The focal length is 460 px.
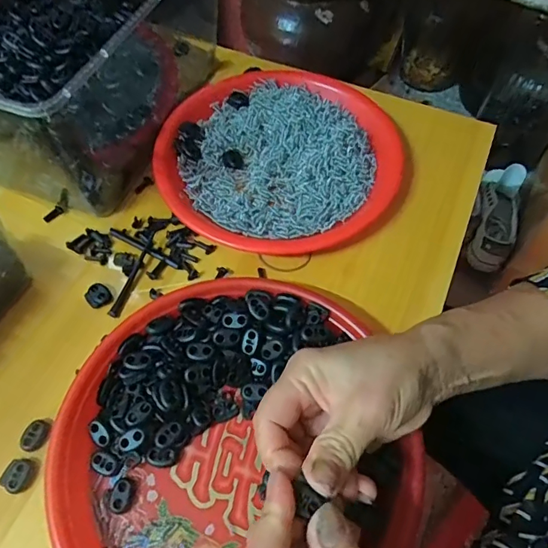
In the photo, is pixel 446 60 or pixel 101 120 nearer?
pixel 101 120

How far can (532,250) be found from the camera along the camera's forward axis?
0.825 meters

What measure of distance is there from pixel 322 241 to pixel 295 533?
0.751 feet

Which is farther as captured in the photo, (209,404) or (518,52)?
(518,52)

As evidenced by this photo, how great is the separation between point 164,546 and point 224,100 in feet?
1.323

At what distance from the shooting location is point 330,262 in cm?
39.7

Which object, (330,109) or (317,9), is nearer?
(330,109)

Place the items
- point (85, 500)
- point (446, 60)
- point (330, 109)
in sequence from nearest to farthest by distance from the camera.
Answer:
point (85, 500)
point (330, 109)
point (446, 60)

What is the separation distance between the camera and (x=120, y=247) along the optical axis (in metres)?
0.404

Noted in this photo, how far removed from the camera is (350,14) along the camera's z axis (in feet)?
3.289

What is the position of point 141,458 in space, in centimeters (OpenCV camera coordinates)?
(-9.0, 12.5, 31.3)

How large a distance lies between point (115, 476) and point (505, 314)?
0.278 meters

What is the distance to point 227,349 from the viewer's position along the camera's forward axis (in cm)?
33.9

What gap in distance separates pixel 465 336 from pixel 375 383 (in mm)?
76

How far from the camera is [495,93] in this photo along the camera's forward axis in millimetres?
980

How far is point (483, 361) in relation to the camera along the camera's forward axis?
0.283 metres

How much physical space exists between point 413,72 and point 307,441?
1143mm

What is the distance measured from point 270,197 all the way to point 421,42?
85.0cm

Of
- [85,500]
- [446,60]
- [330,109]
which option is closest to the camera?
[85,500]

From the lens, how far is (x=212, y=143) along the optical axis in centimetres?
45.4

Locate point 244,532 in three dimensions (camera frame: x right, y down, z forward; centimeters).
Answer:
(-1.9, 16.6, 29.6)

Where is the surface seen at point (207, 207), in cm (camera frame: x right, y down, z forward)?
(-6.0, -6.0, 41.5)

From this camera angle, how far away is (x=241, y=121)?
0.464m
